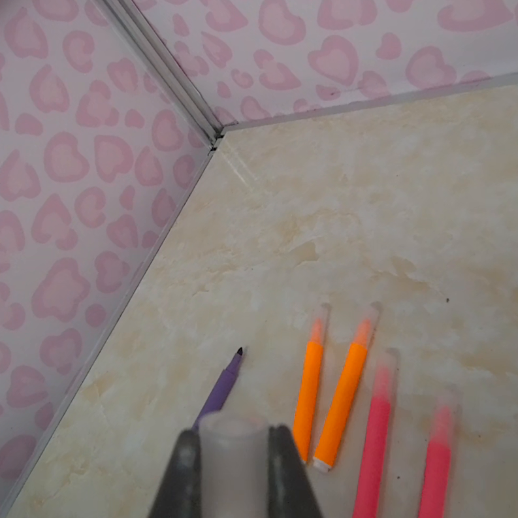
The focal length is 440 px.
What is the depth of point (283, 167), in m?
0.623
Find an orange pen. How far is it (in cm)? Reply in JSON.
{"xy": [340, 407], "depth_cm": 35.8}
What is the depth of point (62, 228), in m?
0.663
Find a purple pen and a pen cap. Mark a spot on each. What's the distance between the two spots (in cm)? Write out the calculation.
Purple pen: at (227, 377), depth ≈ 44.3 cm
Pen cap: at (231, 435), depth ≈ 8.7 cm
Difference across the image ≈ 12.1 cm
Depth difference = 44.3 − 8.7 = 35.6 cm
Total distance = √(difference across the image² + depth difference²) = √(12.1² + 35.6²) = 37.6 cm
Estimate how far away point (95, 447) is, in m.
0.504
